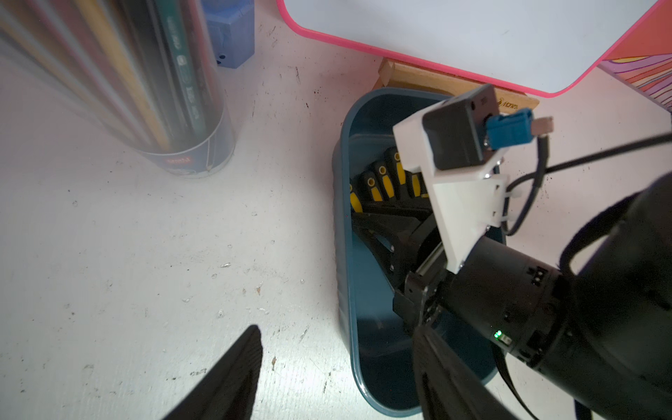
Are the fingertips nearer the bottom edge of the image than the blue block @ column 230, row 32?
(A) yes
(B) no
(A) yes
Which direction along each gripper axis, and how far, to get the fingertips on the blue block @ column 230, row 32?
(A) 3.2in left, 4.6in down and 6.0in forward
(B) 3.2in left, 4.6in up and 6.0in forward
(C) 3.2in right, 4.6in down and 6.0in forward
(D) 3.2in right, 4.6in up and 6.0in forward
(B) 3.2in left, 4.6in up and 6.0in forward
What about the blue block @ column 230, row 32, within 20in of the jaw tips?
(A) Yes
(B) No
(A) Yes
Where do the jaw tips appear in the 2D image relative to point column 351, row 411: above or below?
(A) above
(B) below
(A) above
